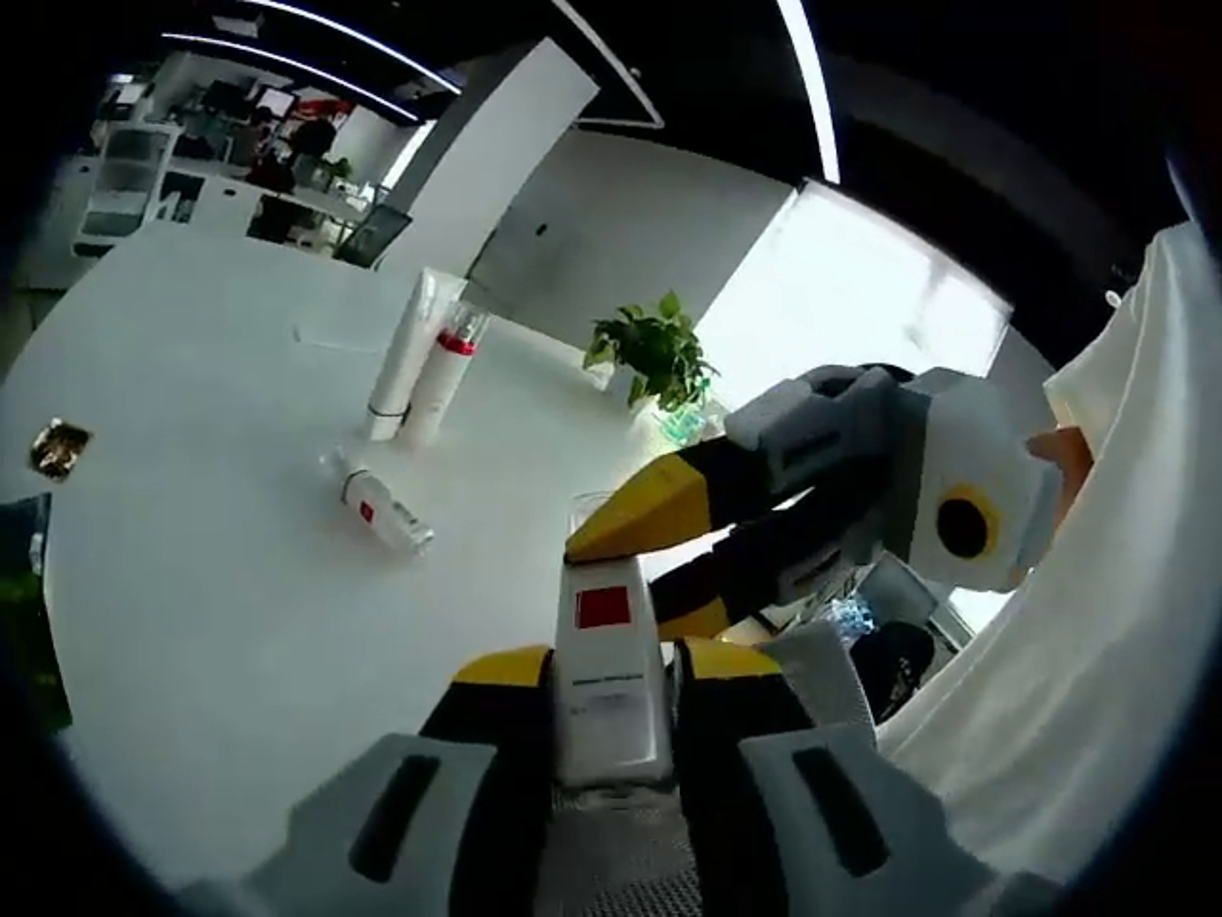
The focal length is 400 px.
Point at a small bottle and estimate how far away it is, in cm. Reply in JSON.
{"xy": [363, 491], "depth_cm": 26.8}
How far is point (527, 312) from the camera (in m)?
3.055
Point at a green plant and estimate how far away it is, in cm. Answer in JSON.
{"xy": [659, 344], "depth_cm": 109.5}
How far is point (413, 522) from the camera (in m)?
0.273
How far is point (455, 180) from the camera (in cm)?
211.6
